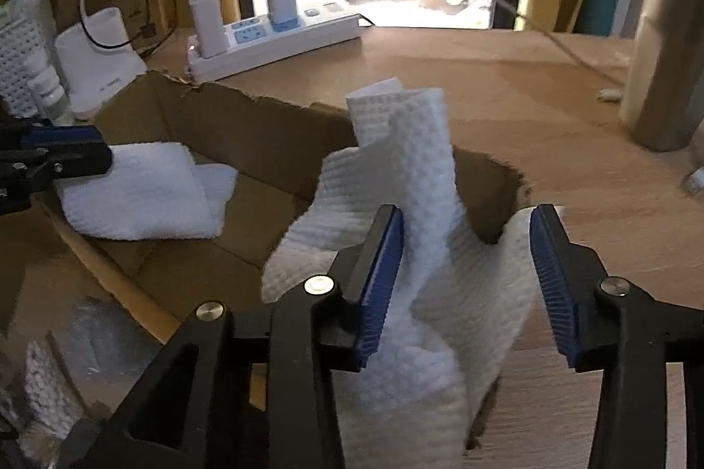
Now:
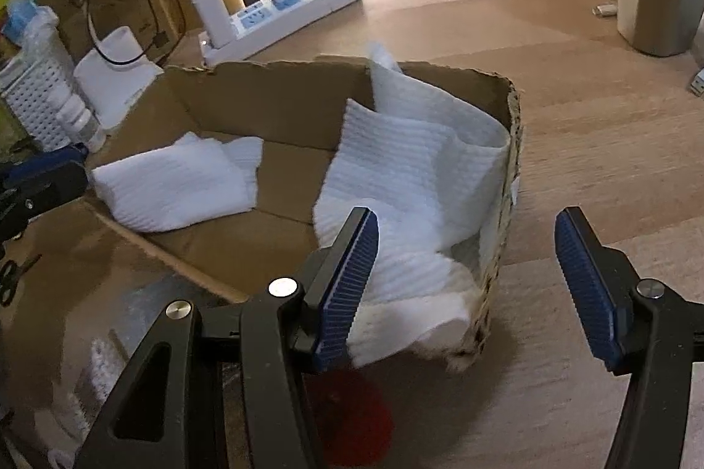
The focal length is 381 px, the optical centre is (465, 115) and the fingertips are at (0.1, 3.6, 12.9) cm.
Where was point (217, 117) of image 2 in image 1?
[193, 135]
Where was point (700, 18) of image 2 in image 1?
[703, 117]
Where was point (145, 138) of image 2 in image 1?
[116, 135]
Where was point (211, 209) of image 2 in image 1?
[172, 227]
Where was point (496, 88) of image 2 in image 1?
[504, 177]
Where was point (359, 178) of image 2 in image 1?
[329, 231]
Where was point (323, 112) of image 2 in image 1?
[305, 158]
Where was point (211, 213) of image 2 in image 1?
[170, 231]
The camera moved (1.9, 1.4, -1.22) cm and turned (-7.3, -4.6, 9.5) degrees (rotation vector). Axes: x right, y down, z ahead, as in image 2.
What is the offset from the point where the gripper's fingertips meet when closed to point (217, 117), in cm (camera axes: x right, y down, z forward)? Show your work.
Same point in image 1: (193, 135)
Lens distortion: too large to triangulate
Estimated depth ≈ 24.4 cm
Right of the camera ≈ -18.7 cm
Down from the camera ≈ 0.2 cm
From the fingertips = (right, down, depth) - fingertips = (-18.7, 0.2, 24.4) - (0.1, 3.6, 12.9) = (-18.8, -3.4, 11.5) cm
Between the fingers? no
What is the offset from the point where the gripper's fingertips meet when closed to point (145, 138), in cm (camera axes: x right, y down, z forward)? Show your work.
Same point in image 1: (116, 135)
Lens distortion: too large to triangulate
Estimated depth ≈ 20.7 cm
Right of the camera ≈ -23.6 cm
Down from the camera ≈ 1.8 cm
From the fingertips = (right, down, depth) - fingertips = (-23.6, 1.8, 20.7) - (0.1, 3.6, 12.9) = (-23.7, -1.8, 7.8) cm
Between the fingers? no
